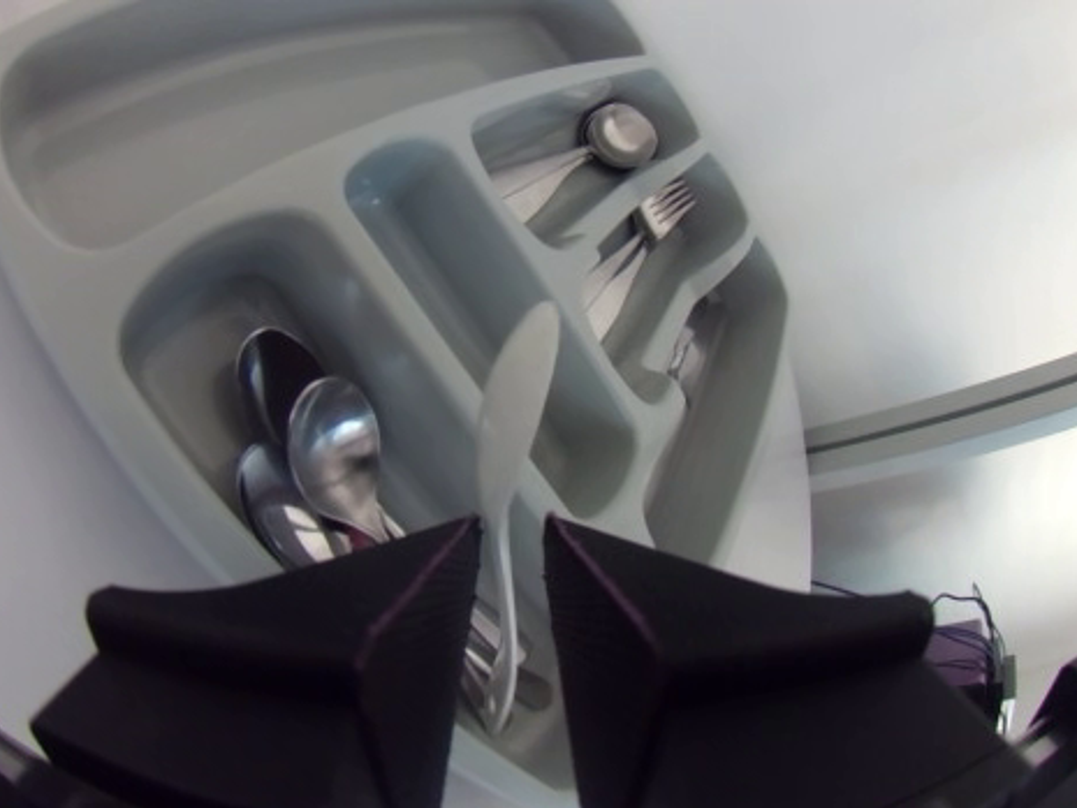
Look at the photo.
Operator: How long is the polished metal spoon seen at <332, 424>, measured along its longest visible side?
Robot: approximately 3.6 centimetres
Operator: Depth estimate for the utensil seen at <517, 390>, please.
Robot: approximately 10.6 centimetres
Operator: If I'm looking through this camera, how far away is the polished metal spoon seen at <332, 424>?
Robot: approximately 12.5 centimetres
